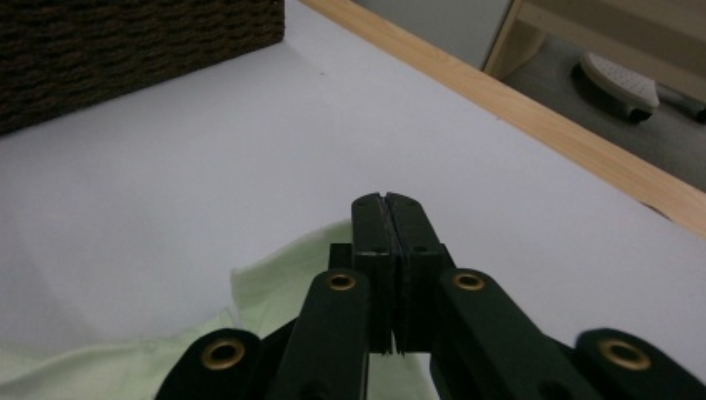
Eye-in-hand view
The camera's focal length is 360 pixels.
Q: How far into the scene is point x=320, y=95, counting from the camera, in inches? A rough figure will do.
A: 12 in
Q: At what distance from the camera does point x=611, y=117 appear, in inches? A rough figure will do.
A: 58 in
Q: Need the farther of point x=698, y=169 and point x=243, y=312 from the camera.
A: point x=698, y=169
Q: What's the depth to the cloth seen at x=275, y=282, in inches? A rough figure will do.
A: 8 in
Q: between point x=198, y=110 and point x=252, y=195 which is further from camera
A: point x=198, y=110
Q: From point x=543, y=247, how far is the cloth seen at x=275, y=282, in inches? A rough figure will do.
A: 7 in
Q: If I'm looking through this camera, how far away is point x=543, y=247, in inches? A rough figure will do.
A: 9 in
